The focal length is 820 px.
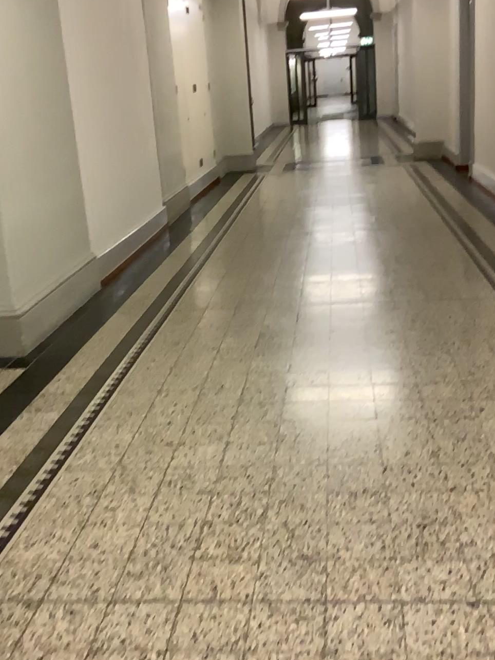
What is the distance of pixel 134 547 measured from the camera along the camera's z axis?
8.58 ft

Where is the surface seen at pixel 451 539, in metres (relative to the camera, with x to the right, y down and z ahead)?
(0.62, 0.63, 2.54)

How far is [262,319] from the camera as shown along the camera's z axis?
4.88 metres

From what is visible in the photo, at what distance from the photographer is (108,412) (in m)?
3.70

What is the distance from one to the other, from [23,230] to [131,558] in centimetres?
269

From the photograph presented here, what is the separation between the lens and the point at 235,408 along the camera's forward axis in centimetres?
364

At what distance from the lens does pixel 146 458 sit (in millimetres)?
3218

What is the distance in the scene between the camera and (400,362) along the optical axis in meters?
4.08

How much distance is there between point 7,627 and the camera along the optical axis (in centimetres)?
227

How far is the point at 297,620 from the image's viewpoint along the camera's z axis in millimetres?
2216

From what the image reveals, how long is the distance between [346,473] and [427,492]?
1.00 ft

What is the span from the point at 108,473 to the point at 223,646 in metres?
1.12

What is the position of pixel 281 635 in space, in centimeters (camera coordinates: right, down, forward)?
(9, 78, 216)

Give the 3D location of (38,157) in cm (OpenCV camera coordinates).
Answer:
(-126, -104, 489)

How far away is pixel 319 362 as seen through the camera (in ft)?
13.6
